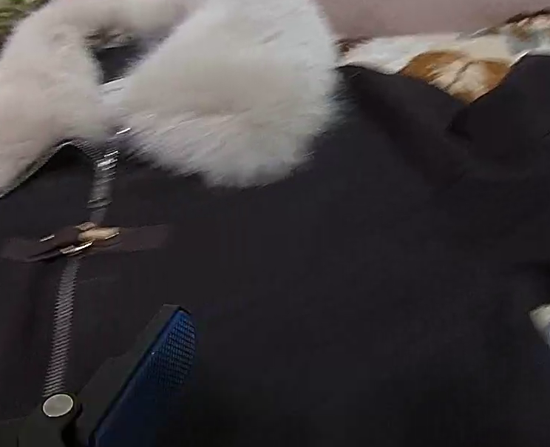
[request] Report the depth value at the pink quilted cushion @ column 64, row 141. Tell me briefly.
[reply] This image doesn't seem to have a pink quilted cushion in it.
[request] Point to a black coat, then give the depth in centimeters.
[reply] column 306, row 261, 23.2 centimeters
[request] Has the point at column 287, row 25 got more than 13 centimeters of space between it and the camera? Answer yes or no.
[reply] Yes
